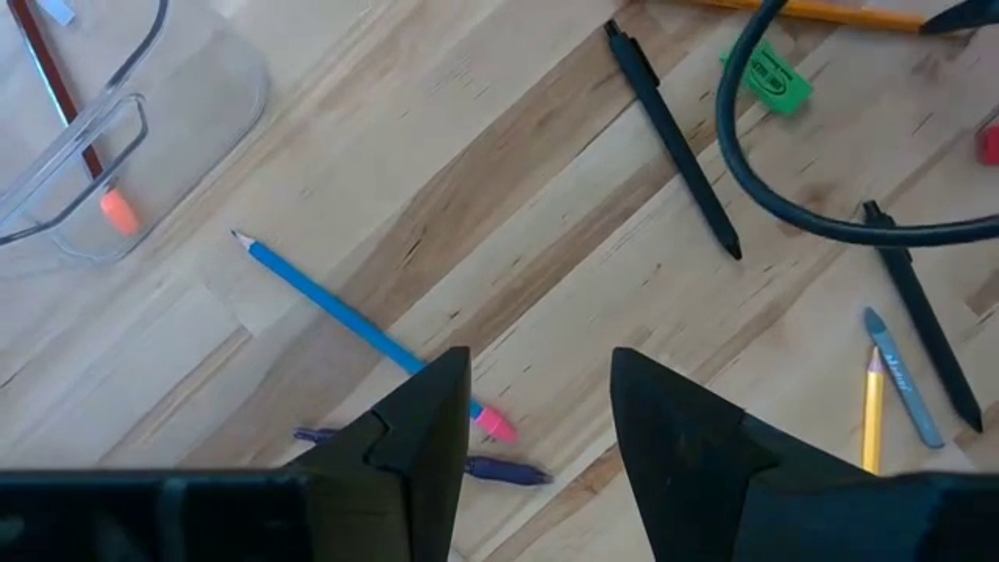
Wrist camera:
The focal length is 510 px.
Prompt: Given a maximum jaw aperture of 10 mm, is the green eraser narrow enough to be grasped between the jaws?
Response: no

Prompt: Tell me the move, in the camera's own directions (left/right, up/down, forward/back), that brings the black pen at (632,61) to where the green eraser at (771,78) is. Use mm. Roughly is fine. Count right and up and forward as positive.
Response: [77, -7, 3]

